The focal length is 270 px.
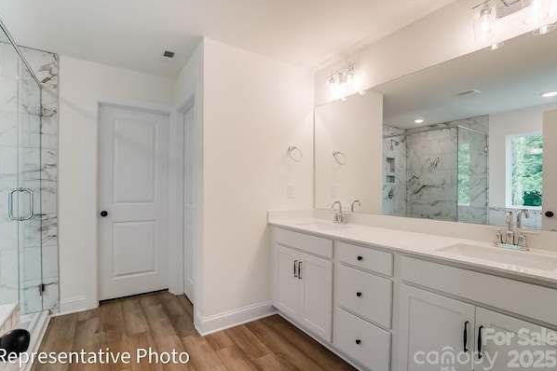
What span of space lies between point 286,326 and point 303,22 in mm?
2443

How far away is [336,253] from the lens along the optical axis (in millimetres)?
1895

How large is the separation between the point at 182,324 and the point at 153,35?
2.43 m

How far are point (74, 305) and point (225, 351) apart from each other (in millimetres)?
1660

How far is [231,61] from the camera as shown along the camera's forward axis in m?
2.37

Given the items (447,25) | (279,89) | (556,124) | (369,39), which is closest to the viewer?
(556,124)

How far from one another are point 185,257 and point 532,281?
2869 millimetres

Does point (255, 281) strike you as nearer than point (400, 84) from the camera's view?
No

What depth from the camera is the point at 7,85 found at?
2052 mm

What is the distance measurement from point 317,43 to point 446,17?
949mm

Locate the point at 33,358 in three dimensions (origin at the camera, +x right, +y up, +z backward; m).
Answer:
(-1.67, -1.18, -1.89)

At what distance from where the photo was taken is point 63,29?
7.01ft

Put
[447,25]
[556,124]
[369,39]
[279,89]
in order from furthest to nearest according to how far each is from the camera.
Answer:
[279,89]
[369,39]
[447,25]
[556,124]

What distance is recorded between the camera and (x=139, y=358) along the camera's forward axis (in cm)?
192

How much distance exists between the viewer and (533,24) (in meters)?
1.46

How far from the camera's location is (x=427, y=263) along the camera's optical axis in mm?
1396

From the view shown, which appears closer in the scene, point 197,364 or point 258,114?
point 197,364

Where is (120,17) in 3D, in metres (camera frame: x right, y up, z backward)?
(-1.14, 1.21, -1.98)

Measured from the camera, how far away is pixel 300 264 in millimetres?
2196

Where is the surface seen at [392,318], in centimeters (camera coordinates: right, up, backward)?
(65, -75, -155)

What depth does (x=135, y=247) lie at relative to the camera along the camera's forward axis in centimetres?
299

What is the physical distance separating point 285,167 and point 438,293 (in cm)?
168
